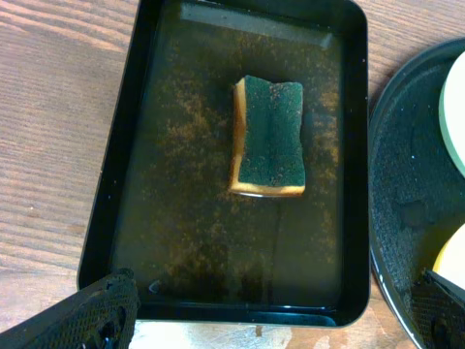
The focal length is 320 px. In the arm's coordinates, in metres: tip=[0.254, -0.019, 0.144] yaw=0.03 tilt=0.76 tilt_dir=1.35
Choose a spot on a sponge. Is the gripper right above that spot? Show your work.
Sponge: pixel (267, 170)
Spot straight below the gripper: (229, 272)
Error right in the image: about 0.022 m
Error up in the image: about 0.073 m
Image right, in the arm's axes = (cos(yaw), sin(yaw)) = (cos(0.03), sin(0.03)) = (1.000, 0.030)
Image up, in the arm's axes = (-sin(yaw), cos(yaw)) = (-0.030, 1.000)
Move = error right * image right + error up * image up = 0.022 * (1.000, 0.030) + 0.073 * (-0.030, 1.000) = (0.020, 0.074) m
Goal = tip + move = (0.254, -0.019) + (0.020, 0.074) = (0.274, 0.055) m
Length of the move = sqrt(0.020^2 + 0.074^2) = 0.077 m
Lined up (within 0.02 m)? 0.077 >= 0.02, so no
